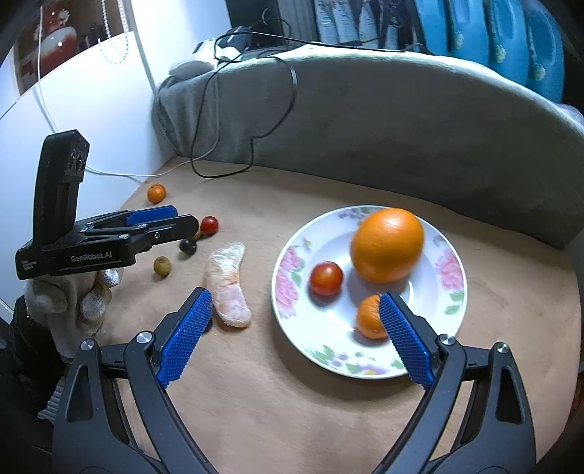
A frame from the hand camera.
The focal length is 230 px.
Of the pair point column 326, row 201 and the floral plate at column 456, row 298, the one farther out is point column 326, row 201.
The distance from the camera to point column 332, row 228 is 9.5 in.
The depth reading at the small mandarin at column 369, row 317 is 6.2 in.
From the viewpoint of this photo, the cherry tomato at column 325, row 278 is 7.6 in away.
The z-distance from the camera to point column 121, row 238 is 4.3 in.
